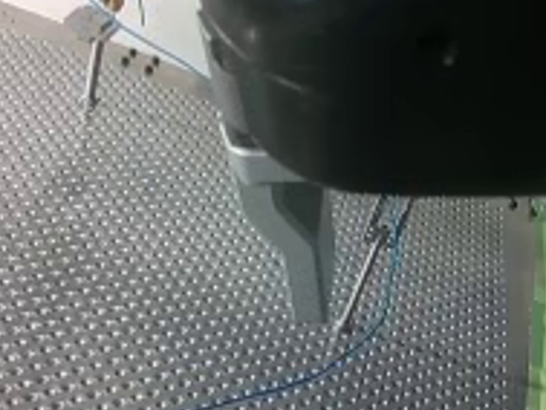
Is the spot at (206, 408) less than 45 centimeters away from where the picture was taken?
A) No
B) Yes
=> A
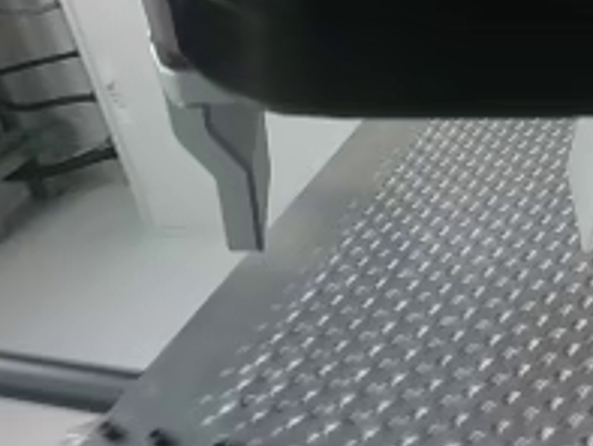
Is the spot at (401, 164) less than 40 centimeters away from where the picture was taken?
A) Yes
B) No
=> B
